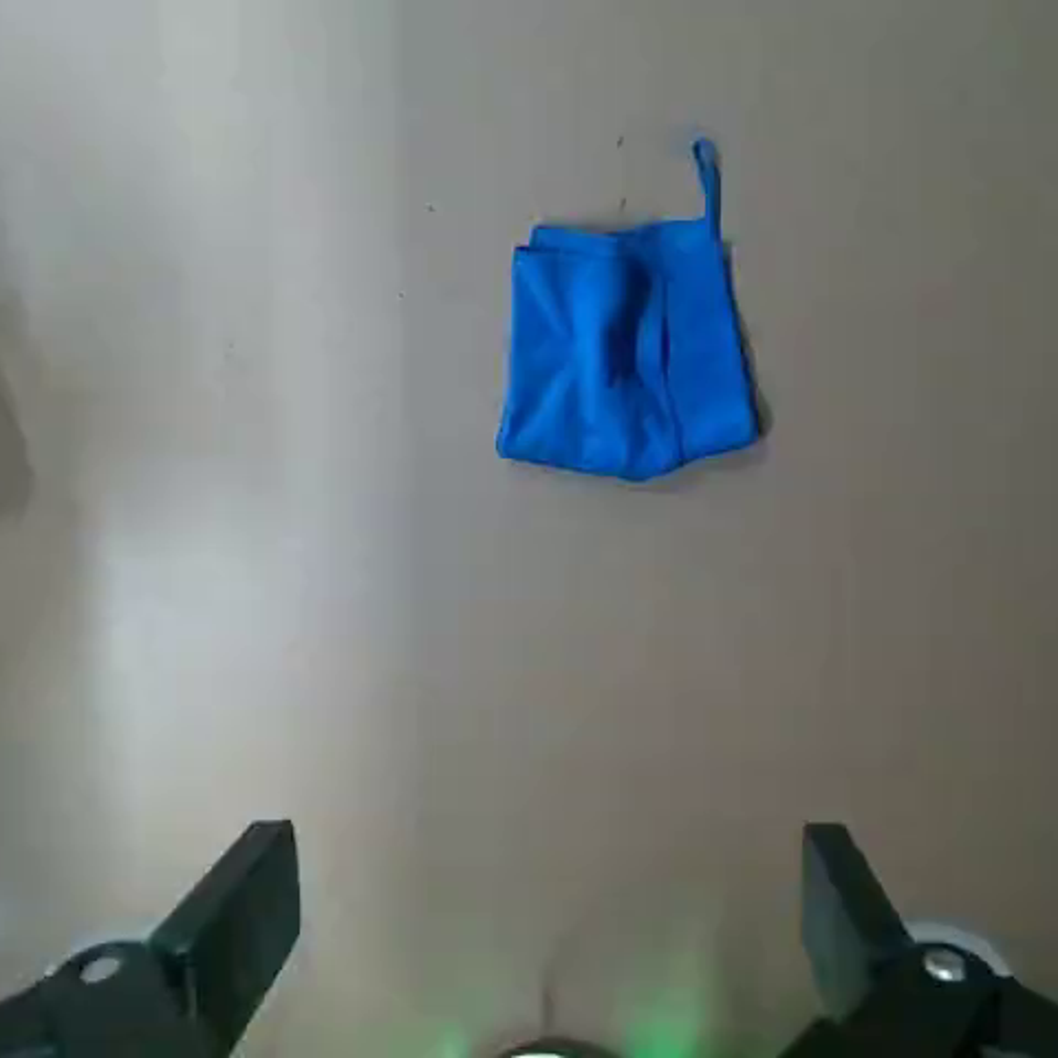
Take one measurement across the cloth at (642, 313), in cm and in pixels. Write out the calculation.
Real span ≈ 13.8 cm
Edge pixels: (513, 333), (733, 300)
Apparent span = √((733 − 513)² + (333 − 300)²) = 222 px
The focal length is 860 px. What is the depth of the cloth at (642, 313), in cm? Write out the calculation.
Depth = focal length × real span ÷ apparent span = 860 × 13.8 ÷ 222 = 53.5 cm
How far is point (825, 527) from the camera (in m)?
0.572
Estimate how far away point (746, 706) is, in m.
0.604
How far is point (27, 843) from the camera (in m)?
0.631
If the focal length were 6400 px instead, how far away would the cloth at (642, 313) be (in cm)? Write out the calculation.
Depth = focal length × real span ÷ apparent span = 6400 × 13.8 ÷ 222 = 397.8 cm
